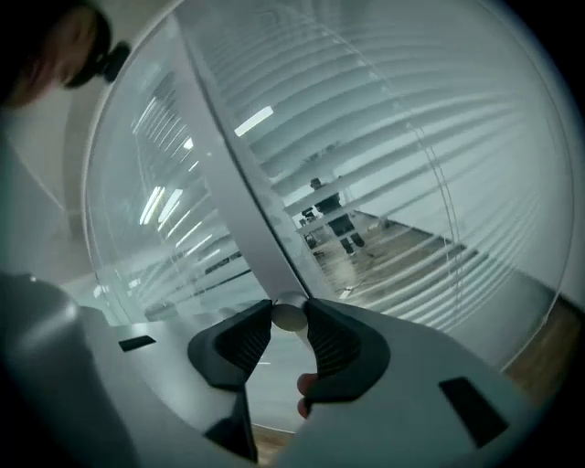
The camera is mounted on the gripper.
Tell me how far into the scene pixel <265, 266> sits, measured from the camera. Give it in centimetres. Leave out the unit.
10.5
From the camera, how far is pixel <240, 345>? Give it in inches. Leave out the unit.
2.5
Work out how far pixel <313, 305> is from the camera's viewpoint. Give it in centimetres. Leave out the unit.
8.7
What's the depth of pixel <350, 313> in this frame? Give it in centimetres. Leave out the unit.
6.7
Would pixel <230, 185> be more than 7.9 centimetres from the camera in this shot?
Yes.
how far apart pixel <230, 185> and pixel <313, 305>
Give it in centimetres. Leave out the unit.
10.8
